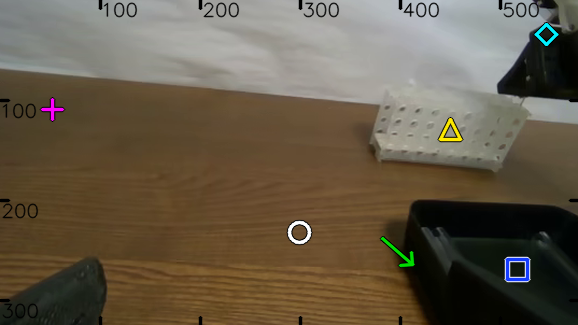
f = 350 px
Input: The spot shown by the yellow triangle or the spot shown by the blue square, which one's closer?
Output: the spot shown by the blue square
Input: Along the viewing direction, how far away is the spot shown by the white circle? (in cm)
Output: 34.5 cm
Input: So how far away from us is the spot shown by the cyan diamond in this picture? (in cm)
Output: 36.1 cm
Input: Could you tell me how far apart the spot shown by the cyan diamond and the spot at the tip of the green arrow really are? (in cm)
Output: 27.1 cm
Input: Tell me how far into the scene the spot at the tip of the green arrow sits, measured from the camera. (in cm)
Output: 32.7 cm
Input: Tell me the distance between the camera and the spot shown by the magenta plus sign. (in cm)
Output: 47.0 cm
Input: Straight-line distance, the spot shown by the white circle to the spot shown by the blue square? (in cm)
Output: 21.2 cm
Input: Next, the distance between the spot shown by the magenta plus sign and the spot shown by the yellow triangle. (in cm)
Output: 54.9 cm
